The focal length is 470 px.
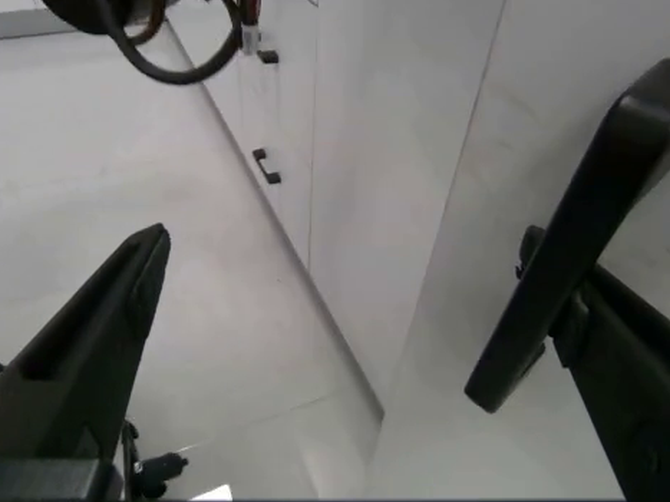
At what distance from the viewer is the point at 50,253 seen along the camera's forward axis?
0.963 metres

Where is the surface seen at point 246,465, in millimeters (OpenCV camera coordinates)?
(-129, 310, 672)

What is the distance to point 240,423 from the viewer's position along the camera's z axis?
71.8 cm

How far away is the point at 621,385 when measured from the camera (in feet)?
0.273

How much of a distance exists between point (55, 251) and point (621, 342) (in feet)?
3.578

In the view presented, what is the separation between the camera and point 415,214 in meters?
0.482

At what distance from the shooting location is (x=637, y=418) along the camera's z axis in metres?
0.079

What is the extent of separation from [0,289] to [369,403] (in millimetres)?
748

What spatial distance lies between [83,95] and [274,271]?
1.022 meters

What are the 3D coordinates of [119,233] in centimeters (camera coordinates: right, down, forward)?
(-47.2, -3.9, 100.8)

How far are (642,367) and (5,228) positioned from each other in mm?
1234

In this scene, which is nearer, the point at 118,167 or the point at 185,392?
the point at 185,392

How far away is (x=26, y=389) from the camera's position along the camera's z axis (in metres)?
0.070

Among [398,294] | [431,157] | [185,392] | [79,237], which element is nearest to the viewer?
[431,157]

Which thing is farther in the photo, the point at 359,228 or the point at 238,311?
the point at 238,311

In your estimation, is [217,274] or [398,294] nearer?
[398,294]

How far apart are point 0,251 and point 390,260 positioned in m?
0.881

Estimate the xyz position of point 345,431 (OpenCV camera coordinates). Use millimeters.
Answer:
(14, 272, 710)

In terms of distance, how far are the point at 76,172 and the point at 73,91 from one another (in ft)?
1.684

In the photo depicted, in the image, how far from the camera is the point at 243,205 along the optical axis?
107.0cm

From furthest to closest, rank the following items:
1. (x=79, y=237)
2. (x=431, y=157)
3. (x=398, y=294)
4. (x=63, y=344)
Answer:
(x=79, y=237), (x=398, y=294), (x=431, y=157), (x=63, y=344)

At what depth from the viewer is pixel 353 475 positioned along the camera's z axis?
0.665 meters

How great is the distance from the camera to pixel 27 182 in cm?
113.7
